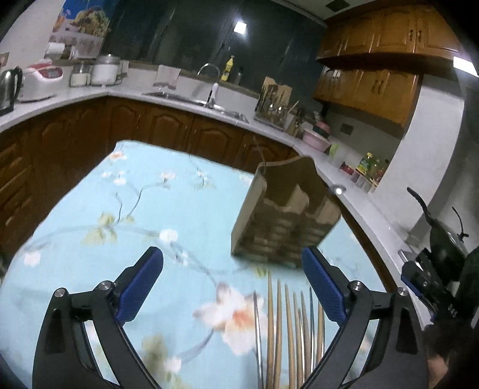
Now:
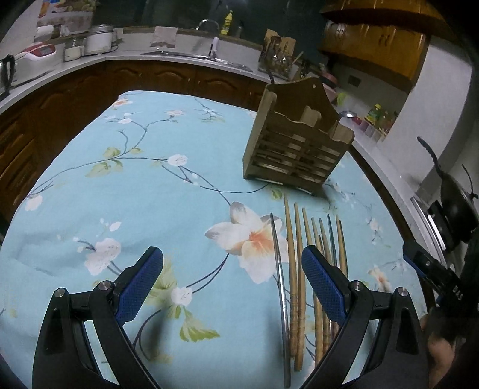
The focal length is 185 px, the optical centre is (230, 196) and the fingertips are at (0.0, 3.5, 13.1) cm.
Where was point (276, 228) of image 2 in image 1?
[258, 306]
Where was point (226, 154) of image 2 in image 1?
[215, 228]
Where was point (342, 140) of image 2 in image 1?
[328, 220]
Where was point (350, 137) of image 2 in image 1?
[337, 216]
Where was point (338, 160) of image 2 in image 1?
[323, 237]
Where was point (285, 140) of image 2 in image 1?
[272, 226]
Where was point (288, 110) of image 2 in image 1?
[277, 194]
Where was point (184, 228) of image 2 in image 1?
[173, 308]
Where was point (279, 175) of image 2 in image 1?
[264, 253]
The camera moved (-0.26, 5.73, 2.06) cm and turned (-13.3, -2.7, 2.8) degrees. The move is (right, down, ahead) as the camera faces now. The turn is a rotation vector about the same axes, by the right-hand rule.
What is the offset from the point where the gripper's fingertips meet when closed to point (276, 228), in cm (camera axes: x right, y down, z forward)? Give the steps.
In image 1: (258, 306)
Lens distortion: too large to triangulate
Depth ≈ 23.8 cm
Right of the camera ≈ 6.1 cm
Down from the camera ≈ 4.3 cm
Offset = (right, down, depth) - fingertips = (6.1, 4.3, 23.8) - (0.0, 3.5, 13.1) = (6.1, 0.8, 10.7) cm
Would the fingertips close on that exact spot? no
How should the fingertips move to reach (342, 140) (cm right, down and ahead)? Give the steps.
In image 1: (328, 220)
Lens distortion: too large to triangulate
Depth ≈ 25.0 cm
Right of the camera ≈ 18.1 cm
Down from the camera ≈ -9.1 cm
Offset = (right, down, depth) - fingertips = (18.1, -9.1, 25.0) - (0.0, 3.5, 13.1) = (18.1, -12.6, 11.9) cm
Would the fingertips close on that exact spot? no
